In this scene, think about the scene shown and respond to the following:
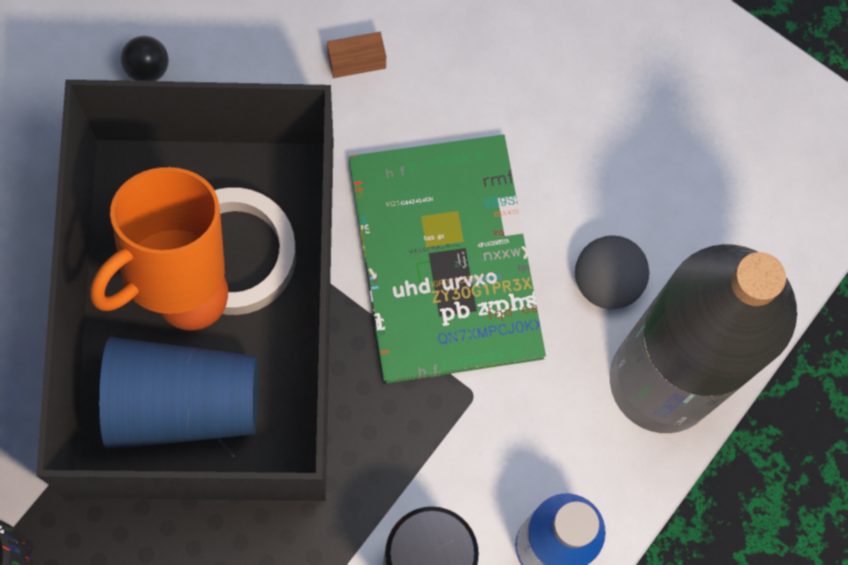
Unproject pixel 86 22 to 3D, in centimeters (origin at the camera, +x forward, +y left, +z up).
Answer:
(128.6, 28.6, 22.1)

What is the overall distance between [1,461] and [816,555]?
1143 mm

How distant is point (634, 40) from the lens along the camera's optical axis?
1302 millimetres

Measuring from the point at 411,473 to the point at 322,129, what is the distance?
286 mm

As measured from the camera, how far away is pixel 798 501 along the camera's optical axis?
6.422 feet

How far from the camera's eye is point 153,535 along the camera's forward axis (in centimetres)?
117.4

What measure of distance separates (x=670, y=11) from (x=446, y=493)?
46.0cm

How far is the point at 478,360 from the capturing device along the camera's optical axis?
3.963ft

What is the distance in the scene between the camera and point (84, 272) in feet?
3.966

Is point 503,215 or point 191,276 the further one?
point 503,215

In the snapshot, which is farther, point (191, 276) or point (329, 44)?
point (329, 44)

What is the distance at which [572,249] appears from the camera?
1.250 meters

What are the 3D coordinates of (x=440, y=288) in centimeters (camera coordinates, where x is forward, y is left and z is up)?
(122.2, -1.3, -0.5)

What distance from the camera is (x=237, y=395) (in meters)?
1.128

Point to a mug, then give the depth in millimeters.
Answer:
[163, 224], 1155 millimeters

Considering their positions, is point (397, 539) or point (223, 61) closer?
point (397, 539)

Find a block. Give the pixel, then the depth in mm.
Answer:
[356, 55], 1260 mm

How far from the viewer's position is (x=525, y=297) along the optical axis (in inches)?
48.16

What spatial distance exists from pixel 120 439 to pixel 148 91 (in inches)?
10.39
